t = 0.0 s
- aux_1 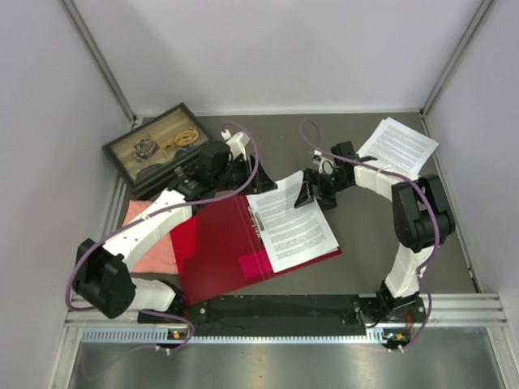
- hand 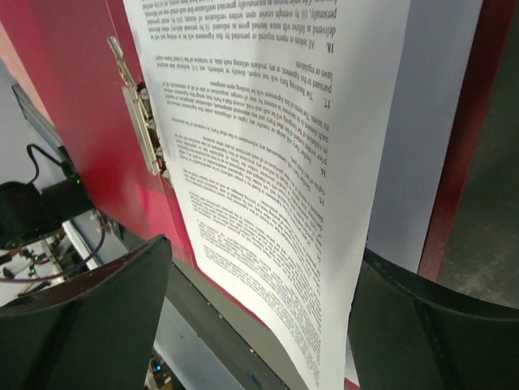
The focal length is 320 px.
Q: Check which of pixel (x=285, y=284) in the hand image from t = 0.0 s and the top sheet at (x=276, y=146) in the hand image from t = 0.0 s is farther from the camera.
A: Pixel (x=285, y=284) in the hand image from t = 0.0 s.
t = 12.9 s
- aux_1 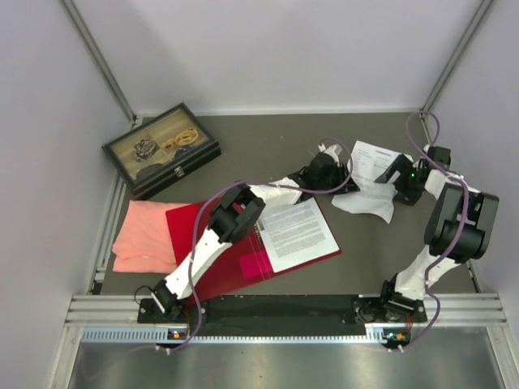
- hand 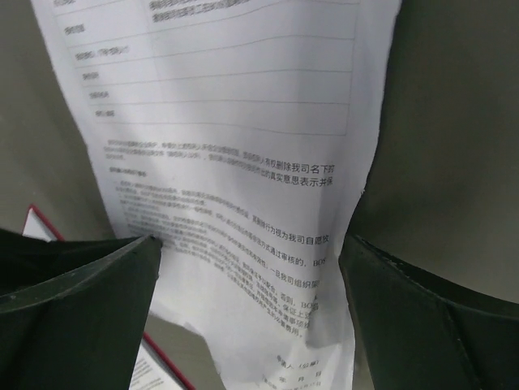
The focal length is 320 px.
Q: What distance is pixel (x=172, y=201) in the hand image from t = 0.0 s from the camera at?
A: 0.313 m.
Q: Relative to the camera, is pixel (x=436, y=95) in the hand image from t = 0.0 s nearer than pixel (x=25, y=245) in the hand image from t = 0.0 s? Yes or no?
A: Yes.
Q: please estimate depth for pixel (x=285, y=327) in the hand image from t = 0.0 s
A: 0.247 m.
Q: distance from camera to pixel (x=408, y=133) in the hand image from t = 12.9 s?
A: 0.121 m.
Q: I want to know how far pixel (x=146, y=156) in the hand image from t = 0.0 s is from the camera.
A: 0.251 m.
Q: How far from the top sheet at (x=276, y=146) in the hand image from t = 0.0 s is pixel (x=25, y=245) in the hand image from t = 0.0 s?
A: 0.462 m.
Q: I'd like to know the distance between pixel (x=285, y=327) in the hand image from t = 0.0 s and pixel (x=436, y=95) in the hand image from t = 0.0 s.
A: 0.199 m.
